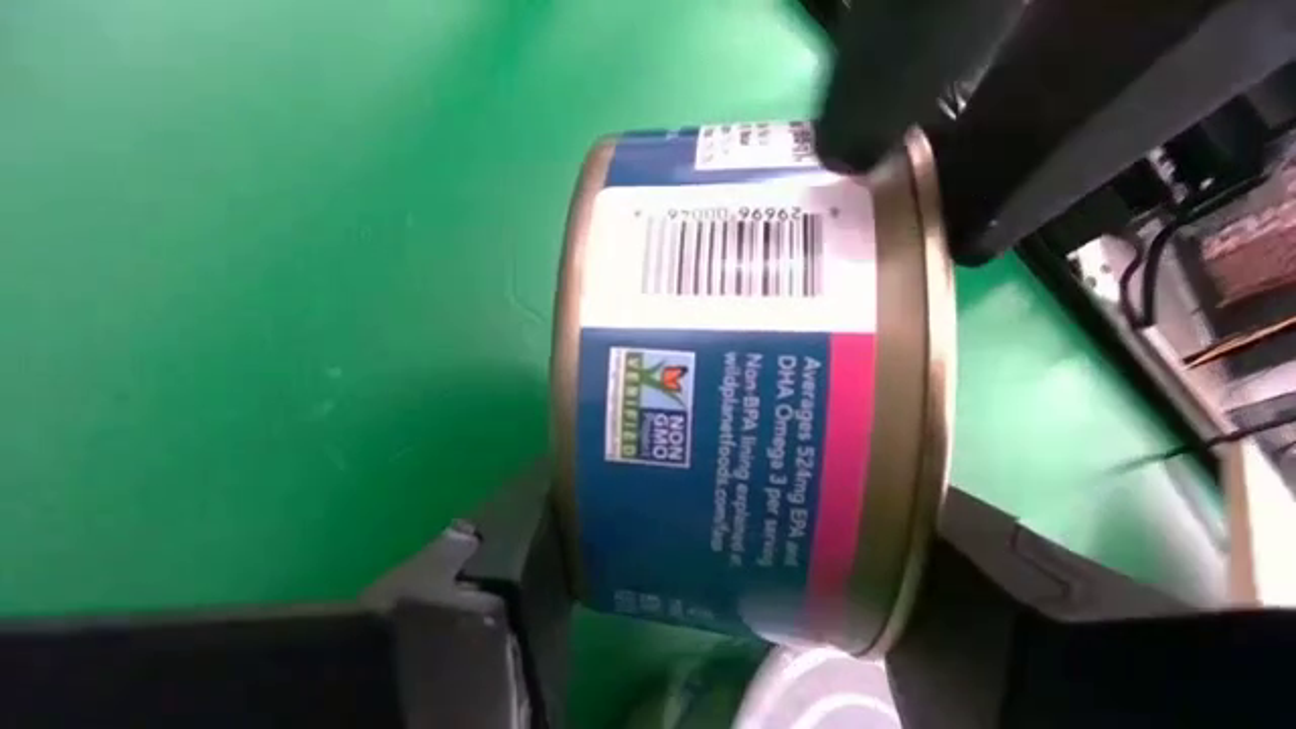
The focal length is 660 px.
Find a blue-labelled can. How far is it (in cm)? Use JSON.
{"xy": [754, 373], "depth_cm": 6.9}
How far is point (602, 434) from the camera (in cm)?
7.4
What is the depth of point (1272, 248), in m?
3.058
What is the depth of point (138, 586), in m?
0.089
